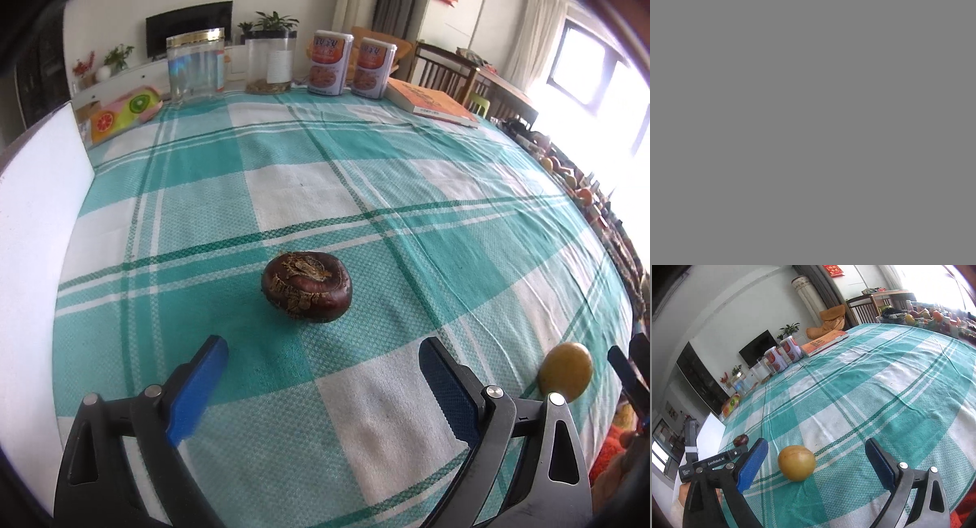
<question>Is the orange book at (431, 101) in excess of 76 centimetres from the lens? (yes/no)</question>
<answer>no</answer>
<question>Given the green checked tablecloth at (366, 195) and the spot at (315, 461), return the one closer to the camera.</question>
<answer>spot at (315, 461)</answer>
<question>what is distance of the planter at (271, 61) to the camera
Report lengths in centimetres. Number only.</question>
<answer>28.8</answer>
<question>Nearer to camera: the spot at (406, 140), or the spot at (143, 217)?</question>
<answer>spot at (143, 217)</answer>
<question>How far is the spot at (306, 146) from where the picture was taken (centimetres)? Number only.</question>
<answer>23.8</answer>
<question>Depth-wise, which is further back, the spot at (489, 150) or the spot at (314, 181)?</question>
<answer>spot at (489, 150)</answer>
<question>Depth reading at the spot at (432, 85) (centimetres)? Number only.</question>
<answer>163.1</answer>
